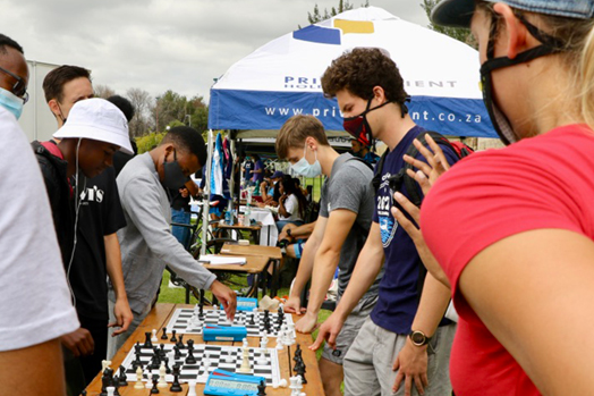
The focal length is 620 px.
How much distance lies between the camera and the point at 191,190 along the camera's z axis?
1055 centimetres

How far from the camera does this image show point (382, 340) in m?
3.28

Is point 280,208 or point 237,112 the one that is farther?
point 280,208

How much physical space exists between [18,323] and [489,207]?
23.9 inches

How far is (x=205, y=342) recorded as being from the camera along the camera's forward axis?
3.64 metres

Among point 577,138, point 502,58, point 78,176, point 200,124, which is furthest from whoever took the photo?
point 200,124

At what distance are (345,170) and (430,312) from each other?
4.82 feet

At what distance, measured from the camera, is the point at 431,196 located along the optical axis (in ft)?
2.64

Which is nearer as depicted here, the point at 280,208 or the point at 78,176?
the point at 78,176

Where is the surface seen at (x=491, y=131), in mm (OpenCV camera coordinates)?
(2663, -912, 8828)

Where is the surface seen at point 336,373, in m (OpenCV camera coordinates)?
(0.27, 1.24, 4.37)

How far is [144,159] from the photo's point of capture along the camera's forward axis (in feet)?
15.5

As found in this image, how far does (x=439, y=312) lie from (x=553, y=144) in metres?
2.24

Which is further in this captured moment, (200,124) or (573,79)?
(200,124)

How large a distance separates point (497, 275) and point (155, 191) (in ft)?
13.4

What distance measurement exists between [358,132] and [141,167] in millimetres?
1782

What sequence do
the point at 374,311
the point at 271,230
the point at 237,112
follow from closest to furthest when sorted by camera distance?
the point at 374,311 < the point at 237,112 < the point at 271,230

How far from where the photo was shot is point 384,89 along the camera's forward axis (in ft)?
11.7

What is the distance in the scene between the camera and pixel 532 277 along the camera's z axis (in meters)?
0.64

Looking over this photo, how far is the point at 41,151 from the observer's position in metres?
3.30

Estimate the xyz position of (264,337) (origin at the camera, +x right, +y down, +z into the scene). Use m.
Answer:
(-0.20, 0.86, 3.78)

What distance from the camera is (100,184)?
4.19m

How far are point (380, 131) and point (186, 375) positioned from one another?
172 centimetres
